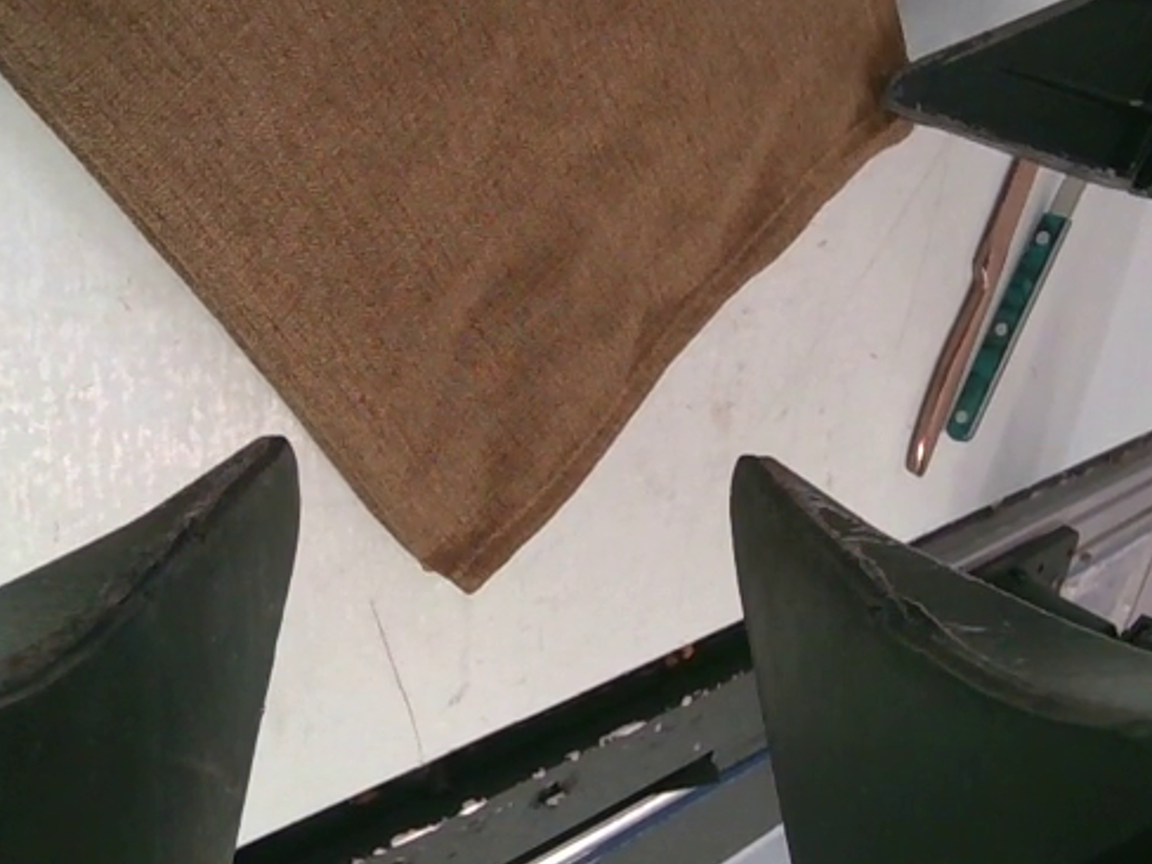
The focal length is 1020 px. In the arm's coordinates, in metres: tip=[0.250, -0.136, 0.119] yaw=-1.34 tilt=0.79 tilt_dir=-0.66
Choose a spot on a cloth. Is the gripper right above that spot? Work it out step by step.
Cloth: pixel (452, 43)
Spot straight below the gripper: (226, 286)
Error right in the picture ≈ 0.063 m
Error up in the picture ≈ 0.047 m
Picture right, in the arm's axes = (cos(yaw), sin(yaw)) = (cos(-1.34), sin(-1.34)) = (0.229, -0.973)
Picture up, in the arm's axes = (-sin(yaw), cos(yaw)) = (0.973, 0.229)
Move = error right × picture right + error up × picture up = 0.063 × (0.229, -0.973) + 0.047 × (0.973, 0.229) = (0.060, -0.051) m
Goal = tip + move = (0.250, -0.136) + (0.060, -0.051) = (0.310, -0.187) m
Distance to move = √(0.060² + (-0.051)²) = 0.079 m
Lined up (within 0.02 m)? 0.079 ≥ 0.02, so no
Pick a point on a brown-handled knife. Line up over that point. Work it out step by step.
Brown-handled knife: pixel (1013, 197)
Spot straight below the gripper: (226, 286)
Error right in the picture ≈ 0.367 m
Error up in the picture ≈ -0.042 m, ignoring height (the point only appears above the landing spot because of the viewpoint)
Picture right, in the arm's axes = (cos(yaw), sin(yaw)) = (cos(-1.34), sin(-1.34)) = (0.229, -0.973)
Picture up, in the arm's axes = (-sin(yaw), cos(yaw)) = (0.973, 0.229)
Move = error right × picture right + error up × picture up = 0.367 × (0.229, -0.973) + (-0.042) × (0.973, 0.229) = (0.043, -0.367) m
Goal = tip + move = (0.250, -0.136) + (0.043, -0.367) = (0.293, -0.503) m
Distance to move = √(0.043² + (-0.367)²) = 0.370 m
Lined up to begin with (within 0.02 m)? 0.370 ≥ 0.02, so no
